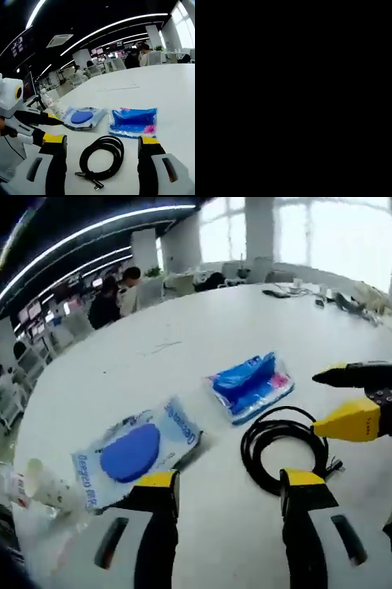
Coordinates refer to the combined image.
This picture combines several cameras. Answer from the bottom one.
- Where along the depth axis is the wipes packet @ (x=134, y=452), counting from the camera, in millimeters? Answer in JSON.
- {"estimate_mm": 225}
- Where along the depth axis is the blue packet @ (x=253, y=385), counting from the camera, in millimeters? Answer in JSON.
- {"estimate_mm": 265}
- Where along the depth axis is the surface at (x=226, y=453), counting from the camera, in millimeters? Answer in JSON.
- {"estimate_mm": 209}
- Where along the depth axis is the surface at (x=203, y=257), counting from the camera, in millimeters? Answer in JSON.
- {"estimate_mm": 3317}
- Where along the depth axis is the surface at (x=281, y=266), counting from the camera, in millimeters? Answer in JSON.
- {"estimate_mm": 1744}
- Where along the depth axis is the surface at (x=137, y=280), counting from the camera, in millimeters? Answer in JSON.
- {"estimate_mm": 1620}
